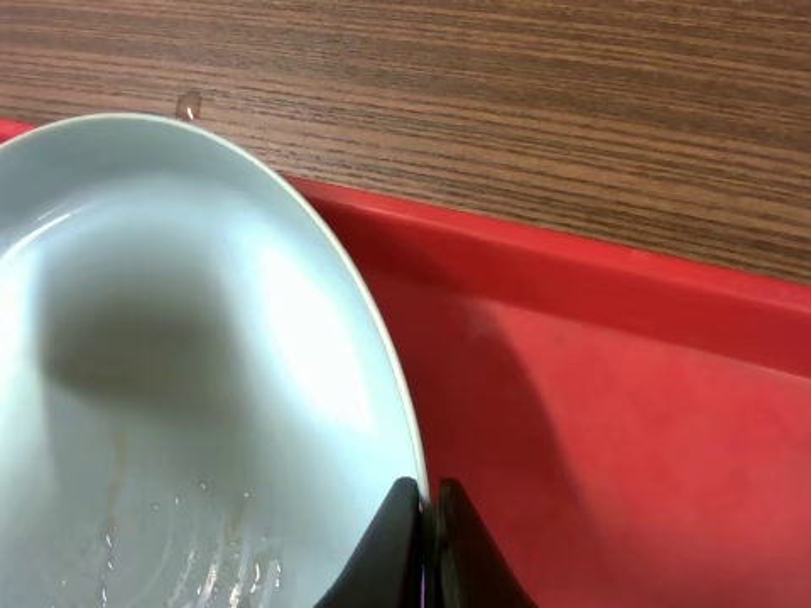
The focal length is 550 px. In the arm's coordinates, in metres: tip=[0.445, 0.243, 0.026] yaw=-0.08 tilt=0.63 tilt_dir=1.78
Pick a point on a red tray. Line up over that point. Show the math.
Red tray: at (696, 424)
Where the gripper would land: (454, 477)
Offset right in the picture: about 0.052 m
Offset up in the picture: about 0.012 m
Picture right, in the arm's axes = (cos(yaw), sin(yaw)) = (cos(-0.08), sin(-0.08)) = (0.997, -0.080)
Picture up, in the arm's axes = (-sin(yaw), cos(yaw)) = (0.080, 0.997)
Move = offset right * picture right + offset up * picture up = 0.052 * (0.997, -0.080) + 0.012 * (0.080, 0.997) = (0.053, 0.008) m
Goal = tip + move = (0.445, 0.243) + (0.053, 0.008) = (0.498, 0.251) m
Length of the move = sqrt(0.053^2 + 0.008^2) = 0.054 m
Lined up to begin with (within 0.02 m)? 0.054 >= 0.02, so no
